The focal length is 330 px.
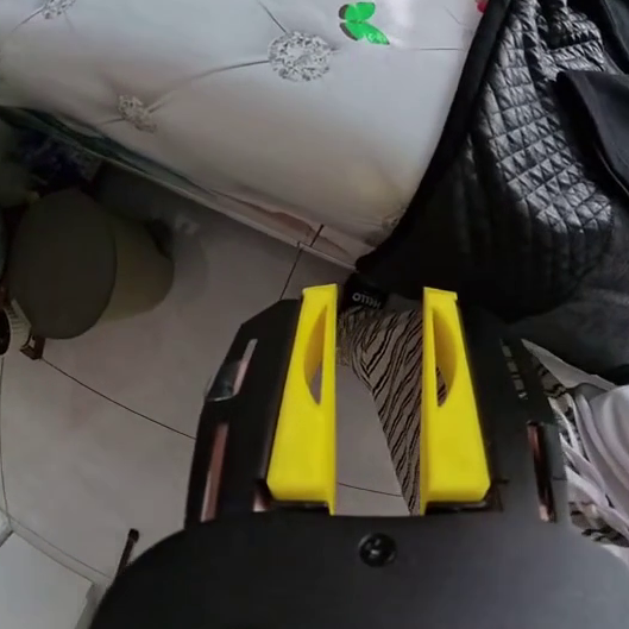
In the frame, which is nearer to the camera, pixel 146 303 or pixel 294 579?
pixel 294 579

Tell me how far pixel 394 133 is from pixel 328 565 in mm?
182

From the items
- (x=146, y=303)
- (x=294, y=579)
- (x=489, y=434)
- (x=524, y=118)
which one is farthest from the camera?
(x=146, y=303)

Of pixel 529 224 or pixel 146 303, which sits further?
pixel 146 303

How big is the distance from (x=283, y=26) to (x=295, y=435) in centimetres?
20.2

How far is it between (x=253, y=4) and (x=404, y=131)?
0.401 feet

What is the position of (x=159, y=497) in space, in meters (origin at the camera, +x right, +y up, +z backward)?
(-0.587, -0.656, -1.070)

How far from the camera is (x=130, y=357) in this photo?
1.037 m

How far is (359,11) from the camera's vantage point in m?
0.148

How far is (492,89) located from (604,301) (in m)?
0.167

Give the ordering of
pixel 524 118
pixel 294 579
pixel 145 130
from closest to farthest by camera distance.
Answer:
pixel 294 579 < pixel 524 118 < pixel 145 130

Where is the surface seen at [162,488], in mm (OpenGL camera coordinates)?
(-568, -614, -1068)

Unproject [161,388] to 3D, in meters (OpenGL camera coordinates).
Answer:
(-0.511, -0.242, -1.048)

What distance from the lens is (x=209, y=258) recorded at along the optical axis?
101.3 centimetres

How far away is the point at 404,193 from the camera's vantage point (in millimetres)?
176

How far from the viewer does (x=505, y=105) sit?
14.7 centimetres

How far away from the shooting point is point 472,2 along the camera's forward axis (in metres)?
0.155

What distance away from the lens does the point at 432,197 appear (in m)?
0.172

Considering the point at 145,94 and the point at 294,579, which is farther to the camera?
the point at 145,94

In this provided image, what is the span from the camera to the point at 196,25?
144 mm

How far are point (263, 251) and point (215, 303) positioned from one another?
21.8 cm

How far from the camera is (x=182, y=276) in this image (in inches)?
40.00

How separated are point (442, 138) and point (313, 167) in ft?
0.248
